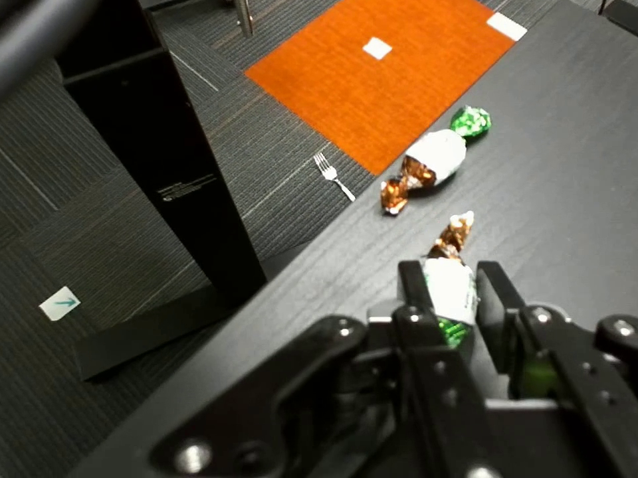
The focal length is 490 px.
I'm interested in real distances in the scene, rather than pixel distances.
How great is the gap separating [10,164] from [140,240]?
366 mm

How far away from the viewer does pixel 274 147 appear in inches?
44.43

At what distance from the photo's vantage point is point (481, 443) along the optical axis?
0.241 ft

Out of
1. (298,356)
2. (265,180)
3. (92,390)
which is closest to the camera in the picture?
(298,356)

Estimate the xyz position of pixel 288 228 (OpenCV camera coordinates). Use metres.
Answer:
(-0.064, -0.023, 1.044)

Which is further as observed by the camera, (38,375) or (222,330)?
(38,375)

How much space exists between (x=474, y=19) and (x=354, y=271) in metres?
1.294

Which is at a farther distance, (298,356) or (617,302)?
(617,302)

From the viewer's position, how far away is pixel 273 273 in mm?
917

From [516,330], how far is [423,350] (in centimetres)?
3.8

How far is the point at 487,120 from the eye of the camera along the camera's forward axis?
0.703 ft

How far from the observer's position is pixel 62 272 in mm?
1032

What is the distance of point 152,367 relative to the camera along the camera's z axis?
37.00 inches

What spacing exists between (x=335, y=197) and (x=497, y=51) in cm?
59.6

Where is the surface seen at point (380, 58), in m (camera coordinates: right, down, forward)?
(0.156, -0.456, 1.225)

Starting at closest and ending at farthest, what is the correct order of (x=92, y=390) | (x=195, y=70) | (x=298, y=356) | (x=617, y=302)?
(x=298, y=356), (x=617, y=302), (x=92, y=390), (x=195, y=70)

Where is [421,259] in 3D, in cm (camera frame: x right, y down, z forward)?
(4.1, 0.8, 19.2)

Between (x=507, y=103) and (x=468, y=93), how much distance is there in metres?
0.019

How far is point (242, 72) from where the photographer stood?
48.10 inches

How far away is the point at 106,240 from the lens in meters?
1.055

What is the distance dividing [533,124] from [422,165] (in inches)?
2.63

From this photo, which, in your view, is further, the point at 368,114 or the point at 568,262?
the point at 368,114

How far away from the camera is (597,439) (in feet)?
0.243
